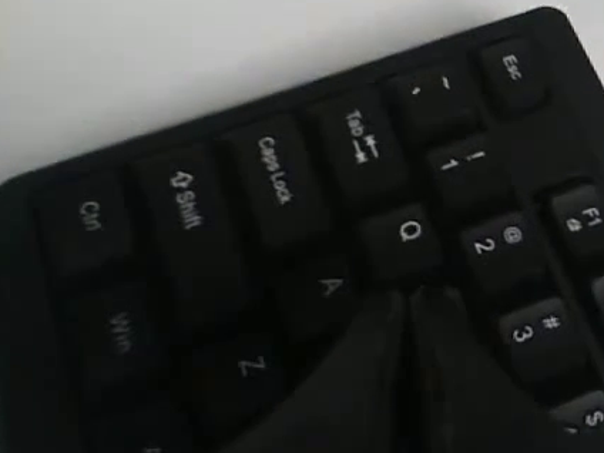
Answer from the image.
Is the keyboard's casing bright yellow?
No, it's black.
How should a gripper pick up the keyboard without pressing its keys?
Grip it gently by the outer frame.
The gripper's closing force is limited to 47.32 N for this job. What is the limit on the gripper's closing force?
The closing force is limited to 47.32 N.
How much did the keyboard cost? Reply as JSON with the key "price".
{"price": "cannot tell from the photo"}
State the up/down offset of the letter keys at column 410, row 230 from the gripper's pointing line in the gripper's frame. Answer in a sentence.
Offset is 1.3 cm up.
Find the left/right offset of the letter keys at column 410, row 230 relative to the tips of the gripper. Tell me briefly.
Best guess: 0.2 cm to the right.
